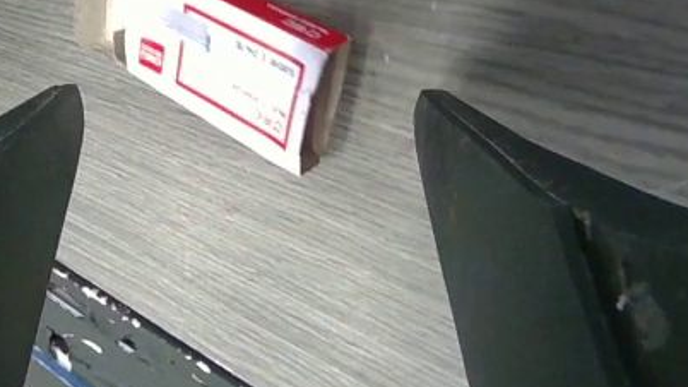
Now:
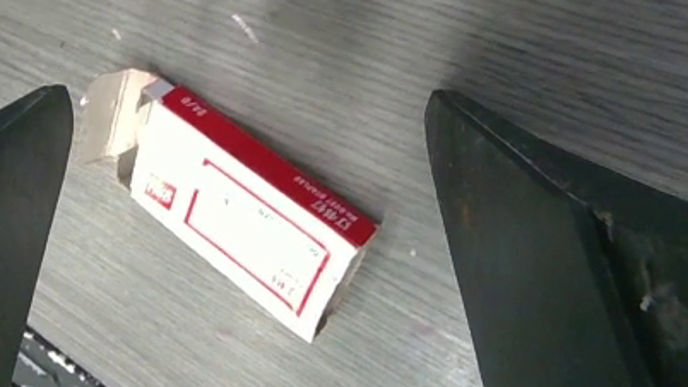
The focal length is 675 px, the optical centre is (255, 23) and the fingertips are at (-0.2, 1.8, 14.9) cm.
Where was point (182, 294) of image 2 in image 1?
[190, 181]
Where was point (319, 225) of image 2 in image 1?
[290, 39]
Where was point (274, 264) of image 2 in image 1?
[259, 102]
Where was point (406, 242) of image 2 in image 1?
[379, 48]
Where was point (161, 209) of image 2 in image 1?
[154, 75]
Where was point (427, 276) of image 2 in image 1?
[404, 81]
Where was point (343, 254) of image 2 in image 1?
[315, 61]
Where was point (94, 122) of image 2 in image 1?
out of view
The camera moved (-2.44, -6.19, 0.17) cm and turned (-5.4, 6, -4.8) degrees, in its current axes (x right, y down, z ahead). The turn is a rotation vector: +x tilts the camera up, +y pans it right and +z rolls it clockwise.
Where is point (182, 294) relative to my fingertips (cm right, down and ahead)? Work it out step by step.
In image 1: (190, 181)
Lens distortion: small
With the camera's turn undone = (190, 181) rotated by (5.4, -6, 4.8) degrees = (109, 108)
Shift in y = 108 - 294 = -186 px
Pixels from centre = 108 - 23 = 85 px
Depth = (focal length × move down - pixels from centre × move ahead) / shift = (675 × (-6.19) - 85 × 0.17) / (-186) = (-4178.25 - 14.45) / (-186) = -4192.7 / (-186) = 22.5 cm
Right of the camera = (x - centre x) × depth / focal length = (182 - 255) × 22.5 / 675 = -2.4 cm
Down from the camera = (y - centre y) × depth / focal length = (294 - 23) × 22.5 / 675 = 9.0 cm
From the fingertips = (right, down, depth) - fingertips = (-2.4, 9.0, 22.5) - (-0.2, 1.8, 14.9) = (-2.2, 7.2, 7.6) cm
If I closed now, would that point be between the fingertips? no
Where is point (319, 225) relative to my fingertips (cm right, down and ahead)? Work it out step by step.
In image 1: (290, 39)
Lens distortion: small
With the camera's turn undone = (290, 39) rotated by (5.4, -6, 4.8) degrees = (220, -25)
Shift in y = -25 - 225 = -250 px
Pixels from centre = -25 - 23 = -48 px
Depth = (focal length × move down - pixels from centre × move ahead) / shift = (675 × (-6.19) - (-48) × 0.17) / (-250) = (-4178.25 - (-8.16)) / (-250) = -4170.09 / (-250) = 16.7 cm
Right of the camera = (x - centre x) × depth / focal length = (319 - 255) × 16.7 / 675 = 1.6 cm
Down from the camera = (y - centre y) × depth / focal length = (225 - 23) × 16.7 / 675 = 5.0 cm
From the fingertips = (right, down, depth) - fingertips = (1.6, 5.0, 16.7) - (-0.2, 1.8, 14.9) = (1.8, 3.2, 1.8) cm
If I closed now, would that point be between the fingertips? no
